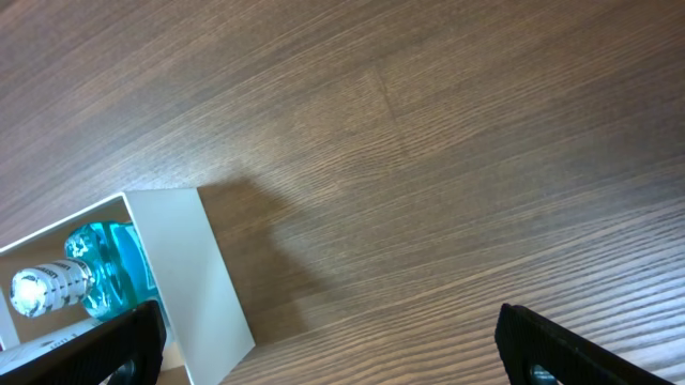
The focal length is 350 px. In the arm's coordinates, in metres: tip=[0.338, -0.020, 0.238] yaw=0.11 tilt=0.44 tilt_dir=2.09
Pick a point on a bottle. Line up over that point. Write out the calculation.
Bottle: at (101, 278)
Where the gripper would land: (388, 220)
Error right in the image: about -0.201 m
Error up in the image: about -0.035 m
Image right, in the arm's axes = (cos(yaw), sin(yaw)) = (cos(0.11), sin(0.11)) = (0.994, 0.110)
Image up, in the arm's axes = (-sin(yaw), cos(yaw)) = (-0.110, 0.994)
Move = error right * image right + error up * image up = -0.201 * (0.994, 0.110) + (-0.035) * (-0.110, 0.994) = (-0.196, -0.057) m
Target = tip + move = (0.338, -0.020) + (-0.196, -0.057) = (0.142, -0.077) m
Distance to move = sqrt((-0.196)^2 + (-0.057)^2) = 0.204 m
Lined up to begin with (within 0.02 m)? 0.204 >= 0.02, so no
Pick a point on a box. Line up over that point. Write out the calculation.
Box: at (165, 212)
Where the gripper would land: (388, 220)
Error right in the image: about -0.201 m
Error up in the image: about 0.008 m
Image right, in the arm's axes = (cos(yaw), sin(yaw)) = (cos(0.11), sin(0.11)) = (0.994, 0.110)
Image up, in the arm's axes = (-sin(yaw), cos(yaw)) = (-0.110, 0.994)
Move = error right * image right + error up * image up = -0.201 * (0.994, 0.110) + 0.008 * (-0.110, 0.994) = (-0.201, -0.014) m
Target = tip + move = (0.338, -0.020) + (-0.201, -0.014) = (0.137, -0.034) m
Distance to move = sqrt((-0.201)^2 + (-0.014)^2) = 0.201 m
Lined up to begin with (within 0.02 m)? 0.201 >= 0.02, so no
